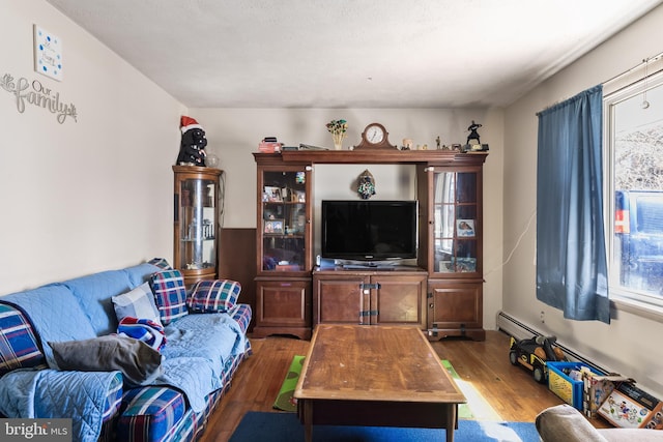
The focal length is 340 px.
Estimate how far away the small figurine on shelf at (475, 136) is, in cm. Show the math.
Edge pixels: (473, 120), (473, 151)
True size ≈ 32.3 cm
Size in pixels = 151 − 120 = 31 px
Distance = focal length × true size / size in pixels = 340 × 32.3 / 31 = 354.3 cm
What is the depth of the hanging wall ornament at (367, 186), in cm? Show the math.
Edge pixels: (365, 169), (367, 199)
True size ≈ 33.0 cm
Size in pixels = √((367 − 365)² + (199 − 169)²) = 30 px
Distance = focal length × true size / size in pixels = 340 × 33.0 / 30 = 374.0 cm
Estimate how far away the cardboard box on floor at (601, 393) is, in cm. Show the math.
Edge pixels: (583, 382), (634, 382)
True size ≈ 31.9 cm
Size in pixels = 634 − 583 = 51 px
Distance = focal length × true size / size in pixels = 340 × 31.9 / 51 = 212.7 cm
